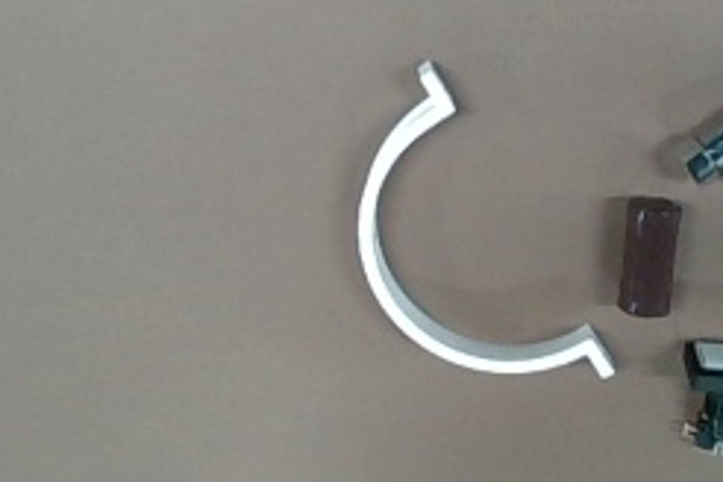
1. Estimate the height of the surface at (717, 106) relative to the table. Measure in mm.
0 mm.
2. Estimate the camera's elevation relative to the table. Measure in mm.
607 mm.
